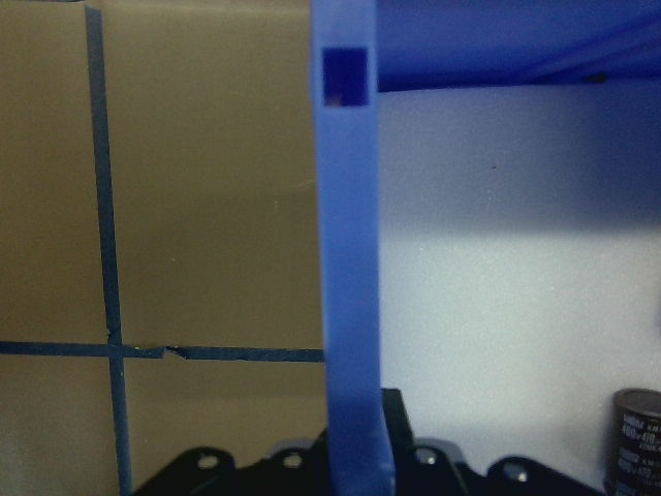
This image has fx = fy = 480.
farther item, the point at (164, 420) vs the point at (54, 74) - the point at (164, 420)
measured depth of the point at (233, 183) - 32.9 centimetres
the point at (72, 249) z distance from camera - 33.6 centimetres
spatial distance the point at (545, 373) to the point at (72, 249) - 33.0 centimetres
point-to-point distance the point at (233, 183)–the point at (54, 74) - 13.4 centimetres
the point at (545, 373) distance from lens - 30.4 centimetres
depth reading for the point at (602, 355) - 30.1 centimetres
